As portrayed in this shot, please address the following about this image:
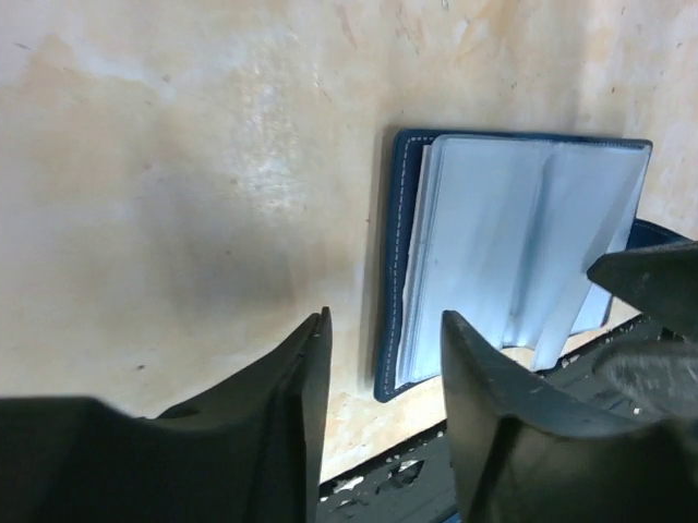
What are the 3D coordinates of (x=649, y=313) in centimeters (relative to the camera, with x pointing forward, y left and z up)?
(17.4, -11.7, -2.0)

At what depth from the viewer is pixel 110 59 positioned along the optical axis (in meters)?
0.110

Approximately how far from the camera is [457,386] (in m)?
0.103

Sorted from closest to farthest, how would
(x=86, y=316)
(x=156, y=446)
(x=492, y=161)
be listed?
1. (x=156, y=446)
2. (x=86, y=316)
3. (x=492, y=161)

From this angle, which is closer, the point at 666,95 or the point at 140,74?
the point at 140,74

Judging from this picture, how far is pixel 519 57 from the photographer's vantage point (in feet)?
0.581

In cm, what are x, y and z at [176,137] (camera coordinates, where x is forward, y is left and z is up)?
(12.3, 4.4, 3.1)

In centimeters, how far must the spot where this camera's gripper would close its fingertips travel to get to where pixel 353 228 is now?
3.4

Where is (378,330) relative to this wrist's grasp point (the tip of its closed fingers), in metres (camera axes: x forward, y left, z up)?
(0.034, 0.000, -0.007)

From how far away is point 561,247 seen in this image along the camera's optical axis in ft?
0.704

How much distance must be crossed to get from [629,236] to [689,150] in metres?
0.098

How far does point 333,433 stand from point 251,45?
0.140 meters

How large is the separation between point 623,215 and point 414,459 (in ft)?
0.525

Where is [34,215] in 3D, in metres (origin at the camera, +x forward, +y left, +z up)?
(0.112, 0.071, 0.011)

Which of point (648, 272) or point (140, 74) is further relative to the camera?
point (648, 272)

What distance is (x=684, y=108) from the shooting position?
25.9 cm

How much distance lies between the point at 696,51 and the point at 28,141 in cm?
31.3

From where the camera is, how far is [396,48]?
0.148 m

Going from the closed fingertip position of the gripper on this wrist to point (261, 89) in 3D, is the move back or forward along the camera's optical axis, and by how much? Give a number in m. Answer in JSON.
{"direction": "back", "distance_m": 0.019}

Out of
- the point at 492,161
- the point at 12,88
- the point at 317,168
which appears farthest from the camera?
the point at 492,161

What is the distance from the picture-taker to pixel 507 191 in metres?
0.183

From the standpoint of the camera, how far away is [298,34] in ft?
0.428

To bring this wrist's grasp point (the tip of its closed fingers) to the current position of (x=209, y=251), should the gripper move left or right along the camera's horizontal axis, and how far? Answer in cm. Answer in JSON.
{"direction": "left", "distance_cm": 5.1}

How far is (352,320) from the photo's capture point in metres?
0.174

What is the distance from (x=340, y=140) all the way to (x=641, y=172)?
0.554 feet

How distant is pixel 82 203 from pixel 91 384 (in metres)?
0.049

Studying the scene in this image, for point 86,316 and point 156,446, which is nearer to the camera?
point 156,446
